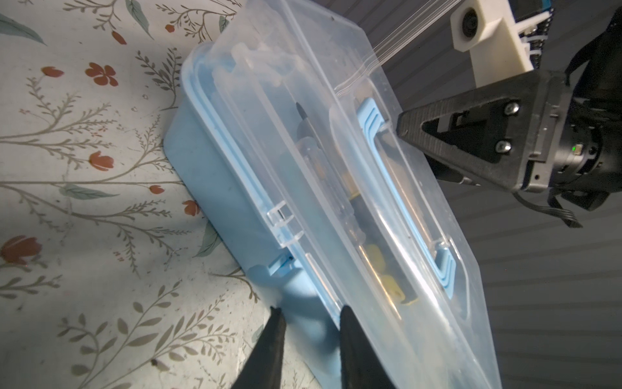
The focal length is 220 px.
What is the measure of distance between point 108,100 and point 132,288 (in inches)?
4.52

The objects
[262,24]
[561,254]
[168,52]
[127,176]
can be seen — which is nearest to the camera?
[262,24]

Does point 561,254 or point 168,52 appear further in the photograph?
point 561,254

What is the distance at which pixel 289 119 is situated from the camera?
103mm

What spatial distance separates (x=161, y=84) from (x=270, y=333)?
193 mm

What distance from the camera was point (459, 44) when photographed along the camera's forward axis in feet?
0.62

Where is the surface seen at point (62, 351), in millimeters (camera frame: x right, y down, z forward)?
(-114, 67, 100)

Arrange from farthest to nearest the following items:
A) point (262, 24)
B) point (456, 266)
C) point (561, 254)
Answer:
1. point (561, 254)
2. point (456, 266)
3. point (262, 24)

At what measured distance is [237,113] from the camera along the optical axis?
104 millimetres

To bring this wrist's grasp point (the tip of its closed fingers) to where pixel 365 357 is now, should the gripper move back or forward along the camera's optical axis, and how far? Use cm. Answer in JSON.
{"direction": "back", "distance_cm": 2.8}

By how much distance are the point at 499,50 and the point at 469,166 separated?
0.335 ft

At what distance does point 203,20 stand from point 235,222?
217 millimetres

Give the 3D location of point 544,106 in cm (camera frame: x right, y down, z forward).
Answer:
(13.6, -4.8, 12.7)

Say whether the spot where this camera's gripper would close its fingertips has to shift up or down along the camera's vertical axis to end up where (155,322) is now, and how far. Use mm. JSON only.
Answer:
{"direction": "down", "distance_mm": 18}

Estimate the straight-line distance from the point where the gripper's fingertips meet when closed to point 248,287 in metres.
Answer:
0.10

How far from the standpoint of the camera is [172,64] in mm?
188

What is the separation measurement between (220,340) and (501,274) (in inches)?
26.83

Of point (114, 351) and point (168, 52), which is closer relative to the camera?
point (114, 351)

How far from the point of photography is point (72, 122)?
128mm

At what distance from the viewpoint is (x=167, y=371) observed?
0.405 ft

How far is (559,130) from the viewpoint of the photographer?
13.9 cm

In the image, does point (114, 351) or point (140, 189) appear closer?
point (114, 351)

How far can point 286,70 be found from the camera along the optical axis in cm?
10.1

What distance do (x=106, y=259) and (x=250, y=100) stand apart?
0.373 feet

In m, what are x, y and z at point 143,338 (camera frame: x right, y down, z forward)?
(-0.093, 0.074, 0.120)

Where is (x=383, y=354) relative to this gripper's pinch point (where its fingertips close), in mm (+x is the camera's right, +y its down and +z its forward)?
(41, 33, 28)

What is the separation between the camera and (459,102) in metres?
0.14
